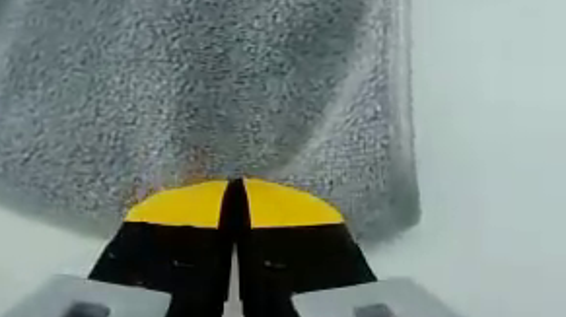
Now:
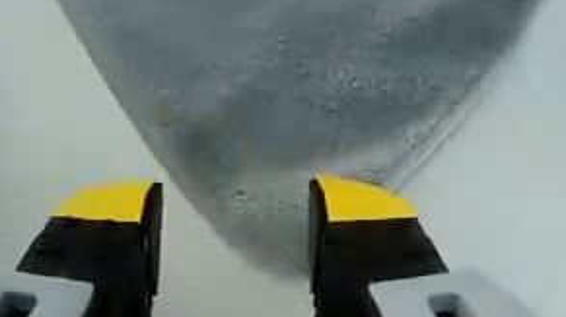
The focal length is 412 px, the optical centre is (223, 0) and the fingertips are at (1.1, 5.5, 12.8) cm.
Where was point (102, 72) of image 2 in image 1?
[18, 210]
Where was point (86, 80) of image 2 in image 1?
[4, 224]
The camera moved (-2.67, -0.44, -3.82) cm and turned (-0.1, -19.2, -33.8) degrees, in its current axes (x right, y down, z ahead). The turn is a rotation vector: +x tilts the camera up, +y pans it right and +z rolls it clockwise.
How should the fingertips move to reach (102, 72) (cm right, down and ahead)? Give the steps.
In image 1: (18, 210)
Lens distortion: too large to triangulate
Depth by eye: about 18.4 cm
Right of the camera: about -5.6 cm
Down from the camera: about 3.4 cm
From the fingertips = (right, down, depth) - fingertips = (-5.6, 3.4, 18.4) - (1.1, 5.5, 12.8) = (-6.7, -2.1, 5.6) cm
Would closing now pinch that exact spot? no
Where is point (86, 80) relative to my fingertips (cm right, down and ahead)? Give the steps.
In image 1: (4, 224)
Lens distortion: too large to triangulate
Depth by eye: about 18.3 cm
Right of the camera: about -6.4 cm
Down from the camera: about 3.8 cm
From the fingertips = (right, down, depth) - fingertips = (-6.4, 3.8, 18.3) - (1.1, 5.5, 12.8) = (-7.5, -1.7, 5.5) cm
Would closing now pinch that exact spot? no
